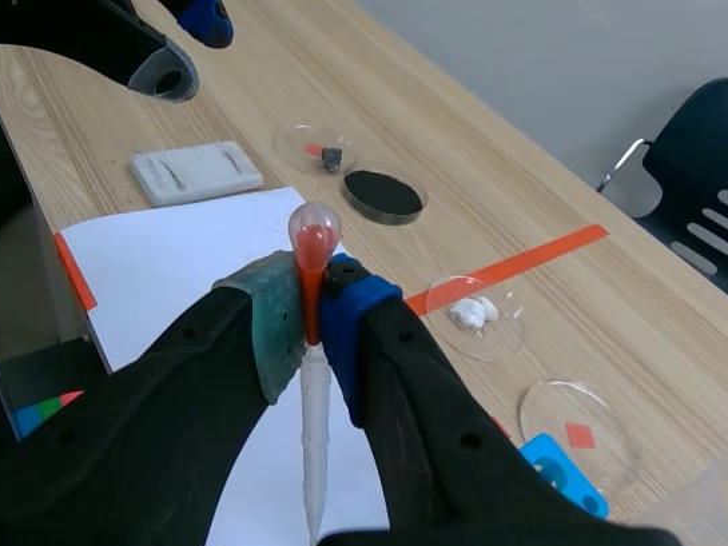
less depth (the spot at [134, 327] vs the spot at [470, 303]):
The spot at [134, 327]
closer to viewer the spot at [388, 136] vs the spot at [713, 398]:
The spot at [713, 398]
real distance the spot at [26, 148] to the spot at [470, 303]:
40.3 centimeters
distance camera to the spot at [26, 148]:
44.2 centimeters
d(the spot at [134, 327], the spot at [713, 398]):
49.0 centimeters
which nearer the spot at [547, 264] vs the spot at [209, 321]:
The spot at [209, 321]
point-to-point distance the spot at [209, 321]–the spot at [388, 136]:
56.1 centimeters
